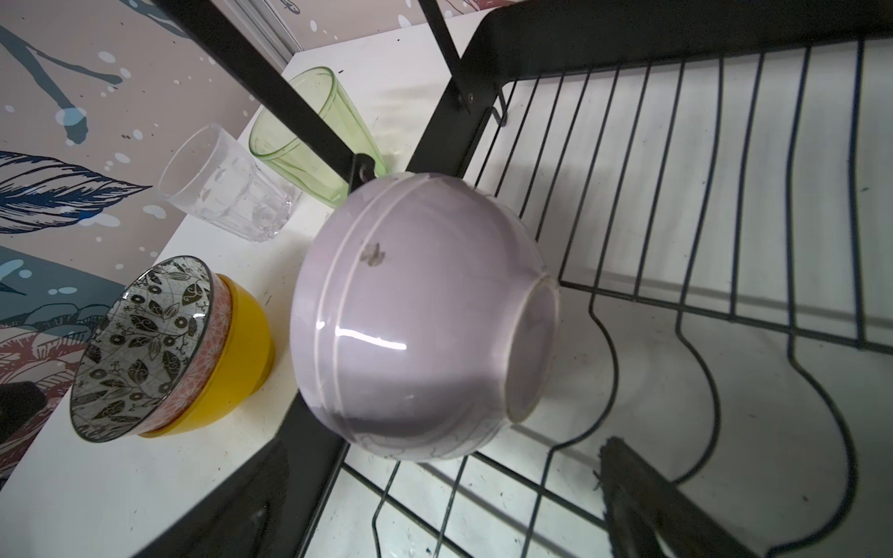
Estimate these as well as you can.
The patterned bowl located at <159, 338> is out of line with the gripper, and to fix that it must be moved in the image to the right.
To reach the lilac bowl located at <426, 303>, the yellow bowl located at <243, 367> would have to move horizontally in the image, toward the right.
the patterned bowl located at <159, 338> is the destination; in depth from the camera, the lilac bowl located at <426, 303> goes farther
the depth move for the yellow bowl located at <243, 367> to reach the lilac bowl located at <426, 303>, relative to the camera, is closer
